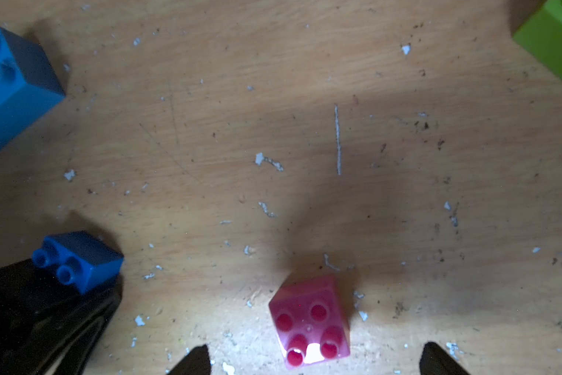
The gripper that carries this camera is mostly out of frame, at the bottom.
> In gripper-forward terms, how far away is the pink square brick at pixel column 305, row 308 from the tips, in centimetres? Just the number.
2.1
